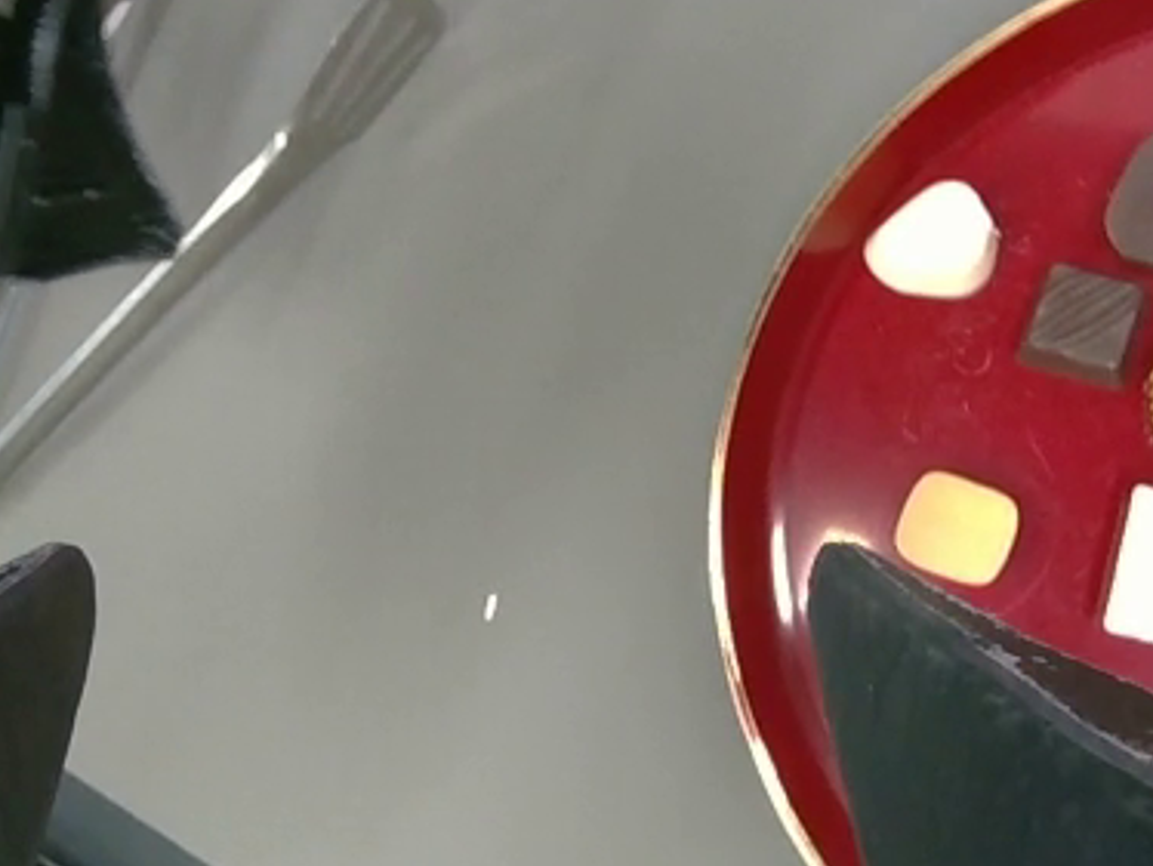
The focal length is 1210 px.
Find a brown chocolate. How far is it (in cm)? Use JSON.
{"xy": [1083, 318], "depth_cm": 30.6}
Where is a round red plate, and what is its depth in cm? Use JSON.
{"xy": [870, 389], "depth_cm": 33.8}
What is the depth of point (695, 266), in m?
0.367
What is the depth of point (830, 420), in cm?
34.1
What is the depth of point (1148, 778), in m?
0.081
